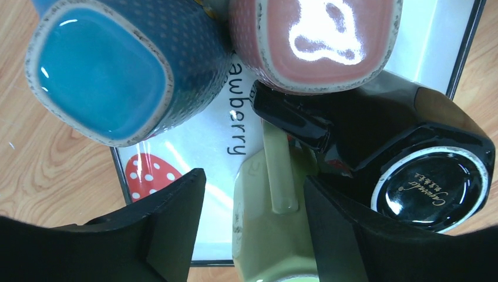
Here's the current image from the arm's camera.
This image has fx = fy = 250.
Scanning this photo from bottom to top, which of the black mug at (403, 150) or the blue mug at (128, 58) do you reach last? the blue mug
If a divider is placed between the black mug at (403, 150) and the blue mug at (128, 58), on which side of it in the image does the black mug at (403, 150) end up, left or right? right
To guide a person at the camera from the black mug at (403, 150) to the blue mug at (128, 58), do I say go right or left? left
